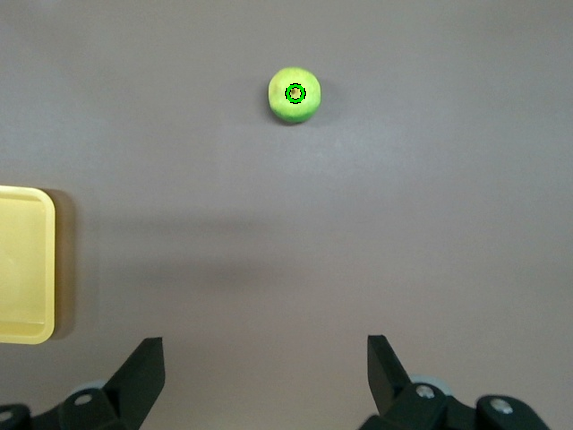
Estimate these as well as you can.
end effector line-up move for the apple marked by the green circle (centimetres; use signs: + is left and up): [-2.5, +19.8]
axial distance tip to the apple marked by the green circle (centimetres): 36.7
